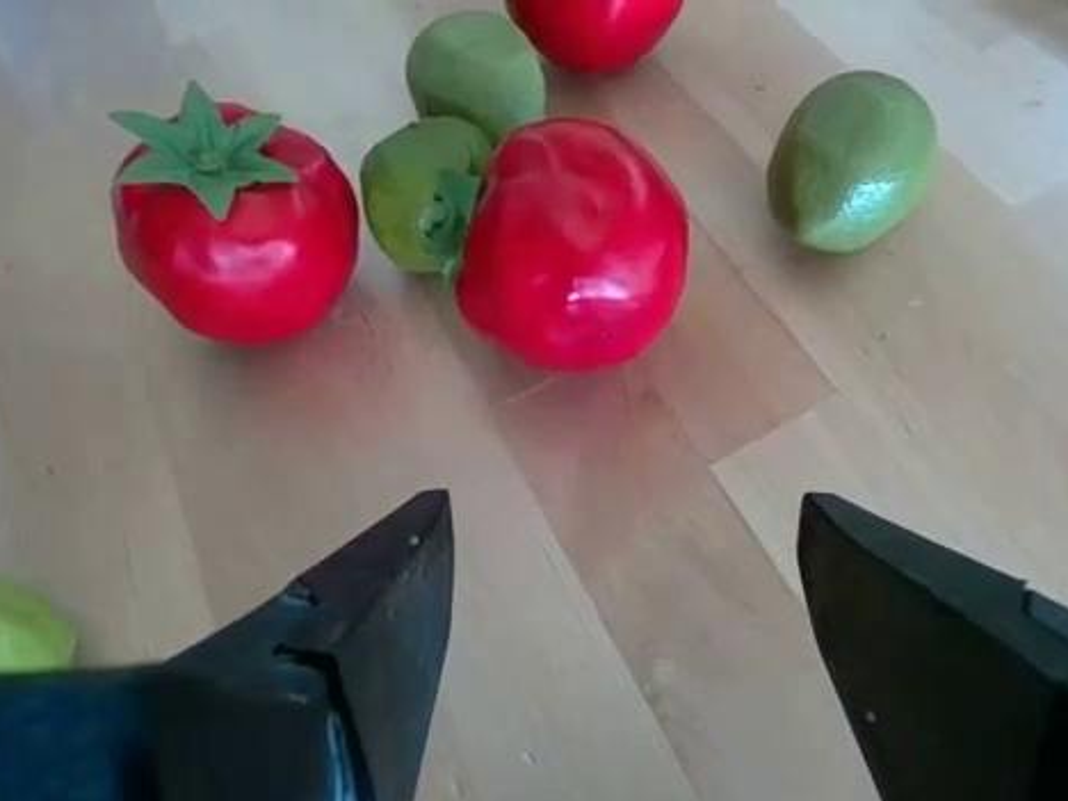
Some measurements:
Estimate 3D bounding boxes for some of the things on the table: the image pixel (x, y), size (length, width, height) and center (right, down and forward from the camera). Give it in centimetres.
1. red tomato: [576, 243]; [5.5, 5.4, 6.1]; [1.4, -3.2, 20.9] cm
2. red tomato: [263, 256]; [6.2, 4.1, 6.0]; [-7.9, -3.9, 22.5] cm
3. light green vegetable: [859, 151]; [5.4, 4.2, 4.0]; [9.9, -6.9, 23.3] cm

